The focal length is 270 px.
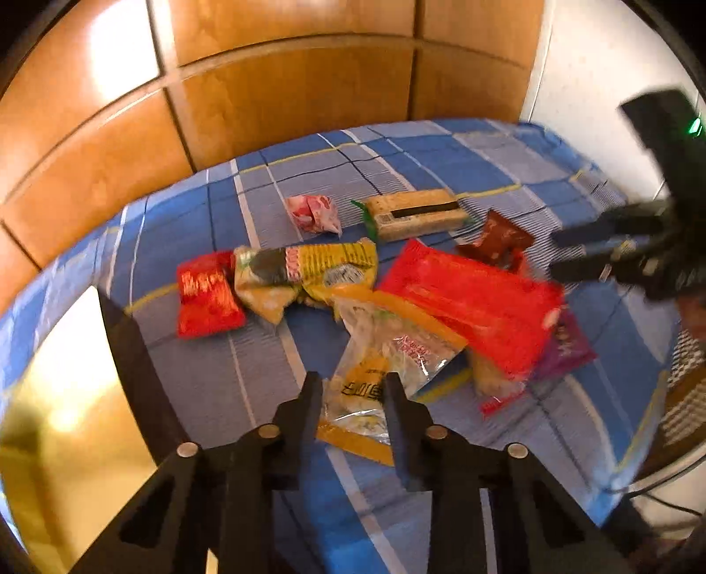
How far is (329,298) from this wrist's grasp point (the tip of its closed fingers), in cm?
6.4

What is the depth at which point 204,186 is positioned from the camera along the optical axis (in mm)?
276

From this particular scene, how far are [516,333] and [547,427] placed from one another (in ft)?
0.266

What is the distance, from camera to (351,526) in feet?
0.371

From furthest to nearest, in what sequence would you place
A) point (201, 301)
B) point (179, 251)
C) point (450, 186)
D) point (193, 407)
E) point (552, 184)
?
point (552, 184), point (450, 186), point (179, 251), point (201, 301), point (193, 407)

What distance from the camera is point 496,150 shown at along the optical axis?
348 millimetres

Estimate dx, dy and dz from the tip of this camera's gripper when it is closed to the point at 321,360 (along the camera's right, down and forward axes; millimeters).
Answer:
(-18, -1, 39)

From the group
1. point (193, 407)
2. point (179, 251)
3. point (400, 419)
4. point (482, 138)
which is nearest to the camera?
point (400, 419)

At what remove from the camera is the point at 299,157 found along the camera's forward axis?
11.98 inches

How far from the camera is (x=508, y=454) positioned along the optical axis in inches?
2.41

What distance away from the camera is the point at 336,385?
0.126 meters

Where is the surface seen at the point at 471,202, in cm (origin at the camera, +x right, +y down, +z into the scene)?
(13.4, -11.7, 26.3)

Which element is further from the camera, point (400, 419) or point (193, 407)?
point (193, 407)

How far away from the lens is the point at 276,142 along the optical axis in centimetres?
35.3

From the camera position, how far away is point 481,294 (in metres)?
0.147

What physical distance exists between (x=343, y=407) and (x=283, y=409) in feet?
0.130

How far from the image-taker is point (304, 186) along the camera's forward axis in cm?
26.9

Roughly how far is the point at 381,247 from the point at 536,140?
0.526 meters

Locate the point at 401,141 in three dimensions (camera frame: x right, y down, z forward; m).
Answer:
(0.073, -0.240, 0.333)

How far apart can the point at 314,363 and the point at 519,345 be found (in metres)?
0.124

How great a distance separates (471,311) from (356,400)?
8.2 centimetres

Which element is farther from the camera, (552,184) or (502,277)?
(552,184)

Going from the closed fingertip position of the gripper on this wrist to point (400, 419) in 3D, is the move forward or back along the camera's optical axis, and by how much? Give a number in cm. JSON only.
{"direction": "back", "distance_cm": 4.5}

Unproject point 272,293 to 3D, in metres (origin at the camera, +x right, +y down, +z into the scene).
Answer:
(-0.051, -0.009, 0.173)

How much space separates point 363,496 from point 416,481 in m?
0.083

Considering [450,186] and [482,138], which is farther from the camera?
[482,138]

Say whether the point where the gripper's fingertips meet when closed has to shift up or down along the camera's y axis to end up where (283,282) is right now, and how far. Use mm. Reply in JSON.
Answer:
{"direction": "up", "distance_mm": 51}
